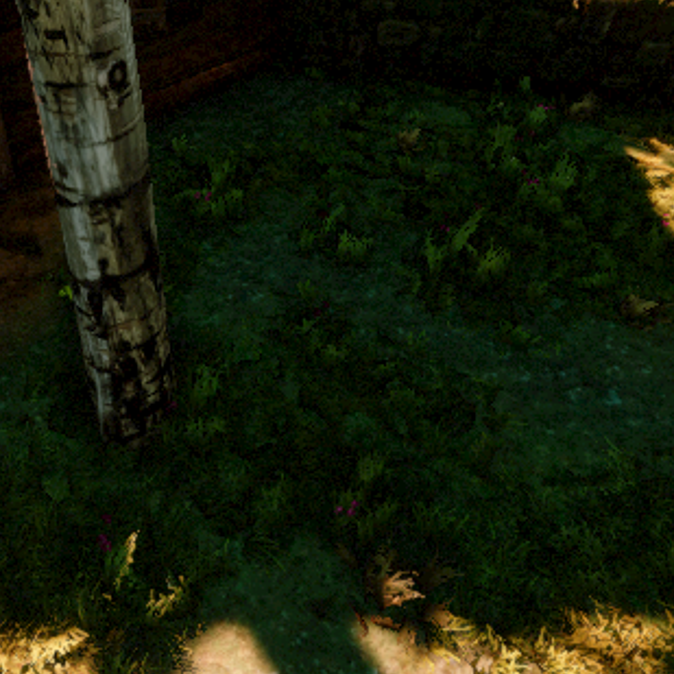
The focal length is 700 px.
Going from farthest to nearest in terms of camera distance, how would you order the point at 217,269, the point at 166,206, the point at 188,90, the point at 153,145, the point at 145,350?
1. the point at 188,90
2. the point at 153,145
3. the point at 166,206
4. the point at 217,269
5. the point at 145,350

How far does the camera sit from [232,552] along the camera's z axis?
4.07m

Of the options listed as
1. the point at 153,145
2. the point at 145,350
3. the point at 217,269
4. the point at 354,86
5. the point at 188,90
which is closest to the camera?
the point at 145,350

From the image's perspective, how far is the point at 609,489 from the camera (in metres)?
4.71

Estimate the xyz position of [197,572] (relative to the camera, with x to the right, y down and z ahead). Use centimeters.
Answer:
(-80, 128, 393)

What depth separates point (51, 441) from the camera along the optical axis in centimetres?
435

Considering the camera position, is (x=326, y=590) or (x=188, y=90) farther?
(x=188, y=90)

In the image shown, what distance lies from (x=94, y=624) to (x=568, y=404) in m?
3.37

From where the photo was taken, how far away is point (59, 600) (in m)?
3.65

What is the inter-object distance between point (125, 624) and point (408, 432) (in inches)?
83.3

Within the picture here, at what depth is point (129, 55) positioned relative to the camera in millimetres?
2694

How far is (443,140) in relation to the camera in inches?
295

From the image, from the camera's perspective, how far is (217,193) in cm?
615

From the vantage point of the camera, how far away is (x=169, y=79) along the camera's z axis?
7.03 m

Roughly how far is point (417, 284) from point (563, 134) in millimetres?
3314

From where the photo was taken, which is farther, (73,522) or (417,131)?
(417,131)

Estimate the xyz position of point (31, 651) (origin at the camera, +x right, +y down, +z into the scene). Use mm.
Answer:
(-1575, 1584, 3540)

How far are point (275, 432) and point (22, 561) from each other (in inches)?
66.5

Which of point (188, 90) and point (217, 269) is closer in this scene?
point (217, 269)

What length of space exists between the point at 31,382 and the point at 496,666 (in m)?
3.23

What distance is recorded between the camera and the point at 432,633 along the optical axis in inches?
156

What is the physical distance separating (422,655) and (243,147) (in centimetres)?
492

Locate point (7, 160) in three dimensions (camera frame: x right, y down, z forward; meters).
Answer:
(-3.01, -1.61, 5.84)
